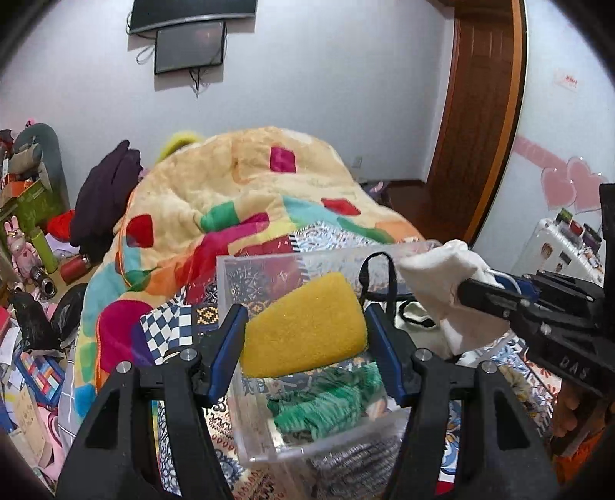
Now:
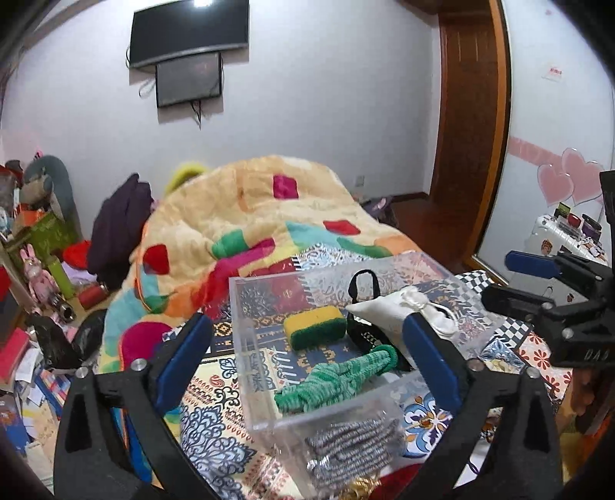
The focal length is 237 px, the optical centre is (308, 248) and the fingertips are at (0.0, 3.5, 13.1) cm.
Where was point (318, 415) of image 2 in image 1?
[330, 445]
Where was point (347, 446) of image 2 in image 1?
[357, 468]
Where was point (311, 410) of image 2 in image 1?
[321, 436]
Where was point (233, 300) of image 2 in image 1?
[221, 282]
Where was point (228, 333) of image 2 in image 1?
[213, 320]
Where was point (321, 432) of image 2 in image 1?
[329, 456]
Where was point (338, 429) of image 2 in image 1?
[347, 450]
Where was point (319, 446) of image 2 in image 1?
[325, 470]
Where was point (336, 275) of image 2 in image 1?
[338, 259]
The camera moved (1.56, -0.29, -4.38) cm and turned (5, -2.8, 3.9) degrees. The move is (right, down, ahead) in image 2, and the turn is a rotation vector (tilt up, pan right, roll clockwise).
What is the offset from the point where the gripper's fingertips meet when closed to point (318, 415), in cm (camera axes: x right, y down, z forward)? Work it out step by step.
Match in image 1: (330, 445)
Lens distortion: too large to triangulate
Depth ≈ 11.9 cm
Right of the camera ≈ 0.6 cm
Down from the camera ≈ 10.3 cm
Offset = (right, down, depth) - fingertips = (0.6, 10.3, 11.9) - (0.0, 3.5, 13.1) = (0.6, 6.8, -1.2) cm
Would the fingertips close on that exact spot? no
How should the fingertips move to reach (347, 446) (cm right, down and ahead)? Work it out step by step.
Match in image 1: (357, 468)
Lens distortion: too large to triangulate
Depth ≈ 12.6 cm
Right of the camera ≈ 2.9 cm
Down from the camera ≈ 14.4 cm
Offset = (right, down, depth) - fingertips = (2.9, 14.4, 12.6) - (0.0, 3.5, 13.1) = (2.9, 10.9, -0.5) cm
Would the fingertips close on that exact spot? no
